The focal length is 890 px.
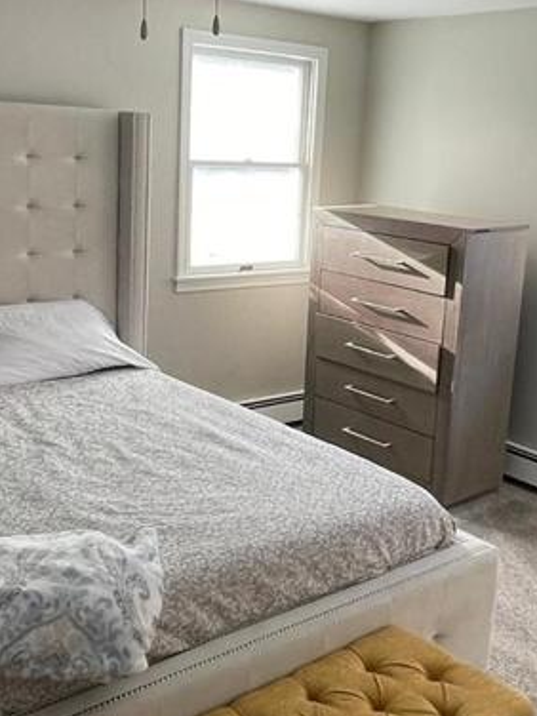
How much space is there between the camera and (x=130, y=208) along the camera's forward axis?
3738 mm

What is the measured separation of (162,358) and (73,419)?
1458mm

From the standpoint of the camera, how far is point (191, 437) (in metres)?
2.71

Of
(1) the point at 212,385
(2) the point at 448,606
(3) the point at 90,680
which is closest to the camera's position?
(3) the point at 90,680

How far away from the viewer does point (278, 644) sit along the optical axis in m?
1.98

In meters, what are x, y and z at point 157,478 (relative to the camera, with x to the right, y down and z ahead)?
(-0.30, 0.32, 2.38)

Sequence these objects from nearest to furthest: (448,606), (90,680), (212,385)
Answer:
(90,680), (448,606), (212,385)

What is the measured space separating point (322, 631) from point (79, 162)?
2.29 metres

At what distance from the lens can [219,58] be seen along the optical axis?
4.20 meters

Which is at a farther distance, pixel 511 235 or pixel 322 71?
pixel 322 71

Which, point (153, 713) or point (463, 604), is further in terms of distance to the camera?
point (463, 604)

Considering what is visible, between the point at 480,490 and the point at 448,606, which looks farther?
the point at 480,490

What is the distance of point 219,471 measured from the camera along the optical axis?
243 cm

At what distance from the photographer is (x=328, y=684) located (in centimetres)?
192

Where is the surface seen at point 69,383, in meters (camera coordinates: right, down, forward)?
(-0.71, 0.09, 3.20)

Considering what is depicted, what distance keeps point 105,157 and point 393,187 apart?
1.71 metres

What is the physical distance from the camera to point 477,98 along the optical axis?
13.9 ft

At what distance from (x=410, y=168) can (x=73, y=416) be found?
8.27ft

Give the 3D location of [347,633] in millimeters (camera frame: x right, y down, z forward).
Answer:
(186, 647, 2105)

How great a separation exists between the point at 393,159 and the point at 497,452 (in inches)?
65.7

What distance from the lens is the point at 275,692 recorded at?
1893mm

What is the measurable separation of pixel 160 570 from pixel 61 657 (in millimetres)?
310

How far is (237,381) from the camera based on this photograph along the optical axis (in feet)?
14.9
